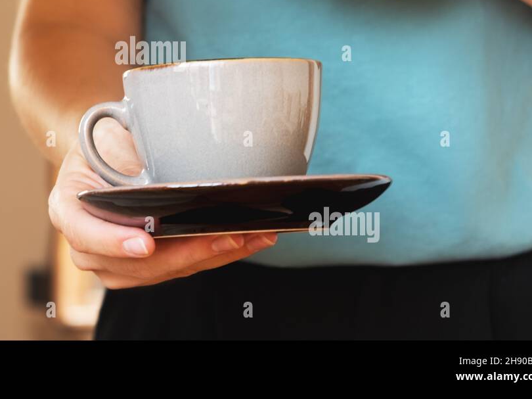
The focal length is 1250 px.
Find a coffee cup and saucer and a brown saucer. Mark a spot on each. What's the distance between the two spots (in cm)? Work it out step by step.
Coffee cup and saucer: pixel (221, 150), depth ≈ 64.0 cm
Brown saucer: pixel (233, 202), depth ≈ 57.0 cm
Gap across the image ≈ 2.0 cm
Depth gap = 64.0 − 57.0 = 7.0 cm
Total distance = √(gap across the image² + depth gap²) = √(2.0² + 7.0²) = 7.3 cm
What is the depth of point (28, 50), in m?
0.928
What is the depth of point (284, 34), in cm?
88.4
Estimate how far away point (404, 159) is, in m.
0.854
